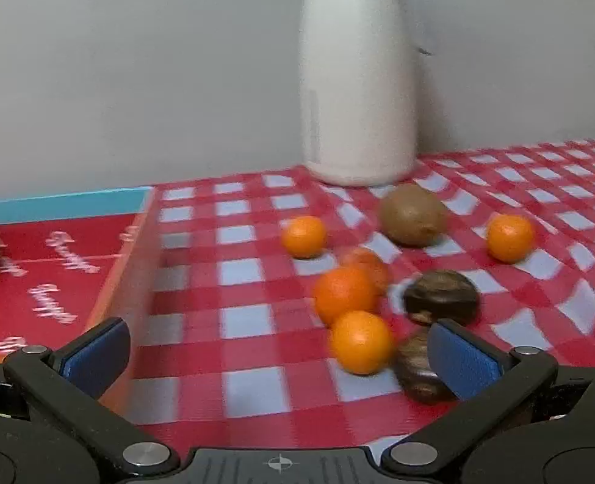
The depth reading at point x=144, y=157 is 21.3 in.
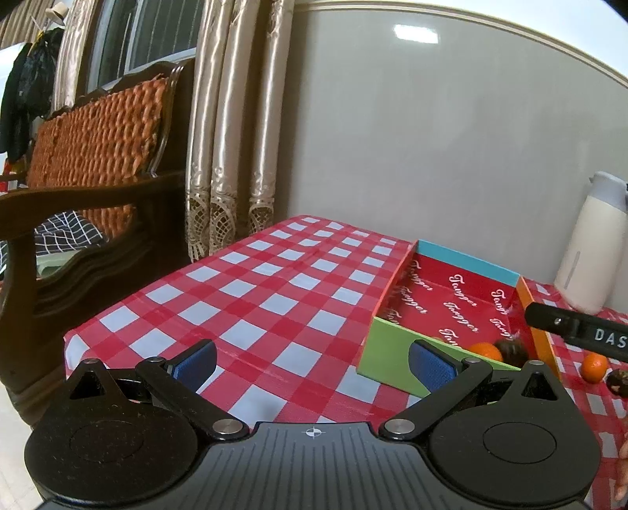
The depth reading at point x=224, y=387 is 7.6 in.
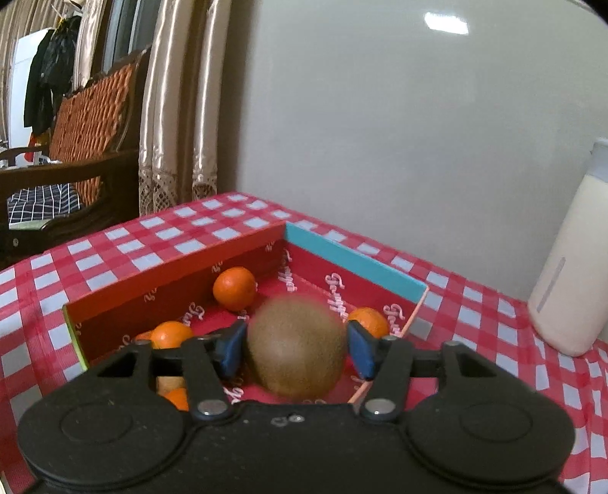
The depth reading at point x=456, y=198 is 15.1 in.
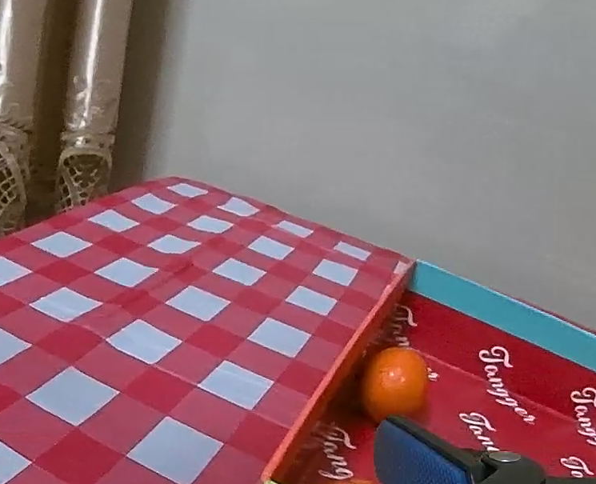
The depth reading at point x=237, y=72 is 23.4 in.
